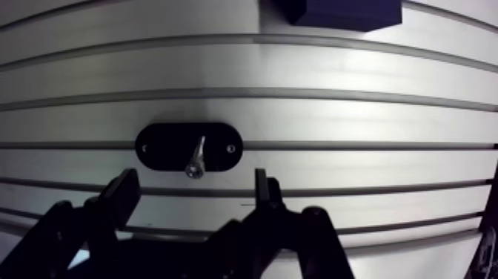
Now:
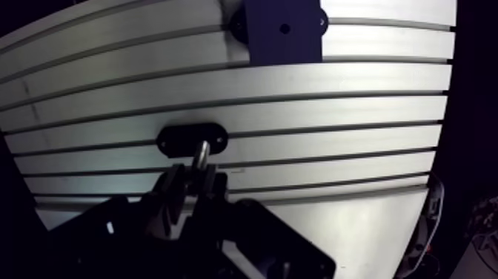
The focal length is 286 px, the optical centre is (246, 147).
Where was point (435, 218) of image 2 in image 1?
[485, 270]
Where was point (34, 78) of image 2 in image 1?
[1, 40]
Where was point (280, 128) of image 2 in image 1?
[319, 140]
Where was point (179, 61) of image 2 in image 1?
[189, 26]
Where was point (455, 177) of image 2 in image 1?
hidden
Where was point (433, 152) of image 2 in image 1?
[489, 186]
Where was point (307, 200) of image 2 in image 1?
hidden
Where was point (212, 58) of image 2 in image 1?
[235, 26]
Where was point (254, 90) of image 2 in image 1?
[289, 79]
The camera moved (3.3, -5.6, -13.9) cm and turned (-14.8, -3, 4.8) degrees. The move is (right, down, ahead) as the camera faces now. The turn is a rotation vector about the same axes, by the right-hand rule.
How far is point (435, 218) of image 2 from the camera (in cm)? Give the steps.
In image 1: (485, 270)
Lens distortion: too large to triangulate
Depth by eye ≈ 44.4 cm
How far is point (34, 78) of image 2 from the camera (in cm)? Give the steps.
In image 1: (1, 40)
Lens distortion: too large to triangulate
Depth by eye ≈ 35.4 cm
